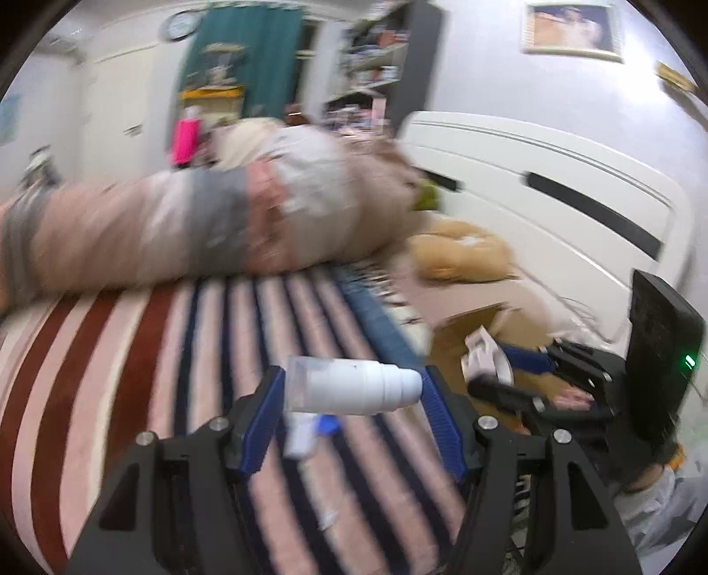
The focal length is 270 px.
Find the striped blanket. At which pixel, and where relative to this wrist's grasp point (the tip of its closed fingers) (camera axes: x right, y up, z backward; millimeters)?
(132,397), offset (-322, -109, -148)

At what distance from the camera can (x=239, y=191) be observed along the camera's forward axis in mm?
528

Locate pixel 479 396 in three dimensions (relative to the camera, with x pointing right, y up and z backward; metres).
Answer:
(0.076, -0.059, -0.144)

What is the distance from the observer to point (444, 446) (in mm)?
81

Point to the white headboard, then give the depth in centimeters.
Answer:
(552, 198), 63.3 centimeters

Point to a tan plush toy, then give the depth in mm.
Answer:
[460,255], 595 mm

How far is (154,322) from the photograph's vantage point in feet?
1.379

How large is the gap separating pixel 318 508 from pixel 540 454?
0.274 metres

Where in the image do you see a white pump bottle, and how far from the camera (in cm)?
[349,385], 10.6 cm

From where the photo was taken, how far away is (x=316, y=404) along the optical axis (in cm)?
10.3

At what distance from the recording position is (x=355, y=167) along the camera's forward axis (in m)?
0.588

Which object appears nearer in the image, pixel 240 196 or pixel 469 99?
pixel 240 196

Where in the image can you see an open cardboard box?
(475, 323)

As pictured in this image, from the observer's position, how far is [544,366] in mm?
159

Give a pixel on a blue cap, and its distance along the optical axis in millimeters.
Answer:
(329, 424), 343 millimeters

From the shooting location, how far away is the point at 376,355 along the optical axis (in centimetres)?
48.2

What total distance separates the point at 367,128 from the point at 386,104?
0.404 meters

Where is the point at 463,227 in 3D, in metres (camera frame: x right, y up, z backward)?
(0.337, 0.220, -0.760)

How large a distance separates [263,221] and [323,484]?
52.2 cm

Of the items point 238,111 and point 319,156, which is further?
point 238,111

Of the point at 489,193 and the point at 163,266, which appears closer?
the point at 163,266

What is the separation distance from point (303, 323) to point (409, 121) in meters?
1.361

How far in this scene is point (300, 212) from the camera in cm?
56.3
